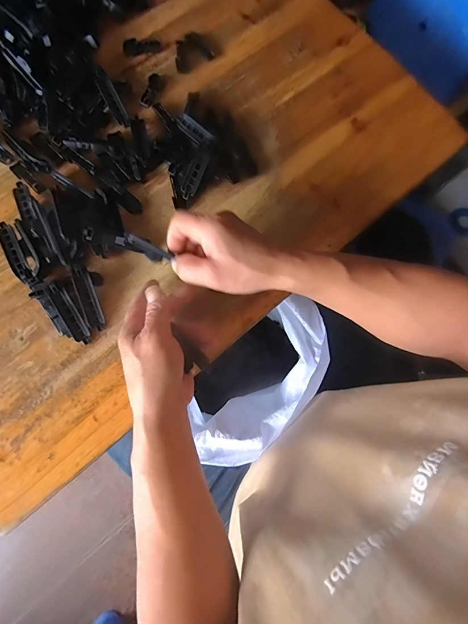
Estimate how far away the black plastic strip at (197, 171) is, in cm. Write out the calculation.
Edges: (202, 148), (186, 201)
Real span ~ 6.6 cm
Apparent span = sqrt((202 - 186)**2 + (201 - 148)**2) = 55 px
Focal length ~ 340 px
Distance from the camera = focal length * real span / apparent span = 340 * 6.6 / 55 = 40.8 cm
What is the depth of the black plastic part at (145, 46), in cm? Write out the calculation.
Edges: (122, 49), (161, 44)
Real span ~ 5.4 cm
Apparent span = sqrt((161 - 122)**2 + (49 - 44)**2) = 39 px
Distance from the camera = focal length * real span / apparent span = 340 * 5.4 / 39 = 47.1 cm
